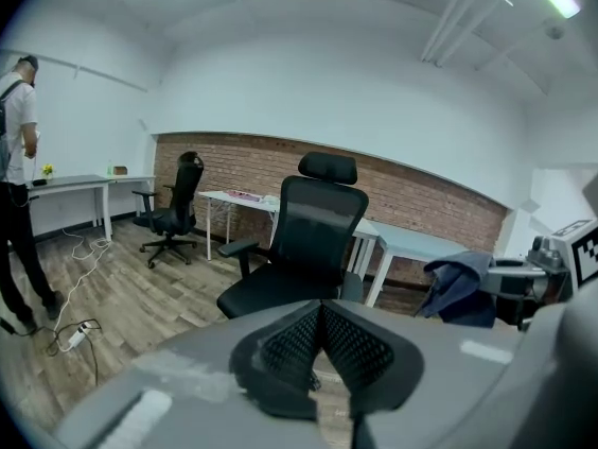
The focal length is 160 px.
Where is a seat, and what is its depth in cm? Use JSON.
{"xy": [321, 211], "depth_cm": 88.5}
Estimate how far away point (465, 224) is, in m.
1.60
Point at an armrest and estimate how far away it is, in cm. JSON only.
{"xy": [351, 289], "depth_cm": 59.9}
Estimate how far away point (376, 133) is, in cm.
141.8
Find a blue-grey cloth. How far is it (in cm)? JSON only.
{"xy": [453, 298], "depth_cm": 14.6}
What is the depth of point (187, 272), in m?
1.24
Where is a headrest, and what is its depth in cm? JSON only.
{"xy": [333, 168], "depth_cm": 86.7}
